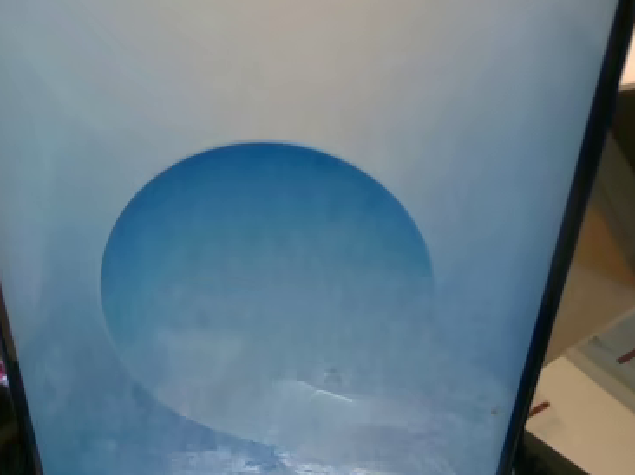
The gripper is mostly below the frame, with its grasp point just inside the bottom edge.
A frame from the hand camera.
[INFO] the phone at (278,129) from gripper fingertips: 5.6 cm
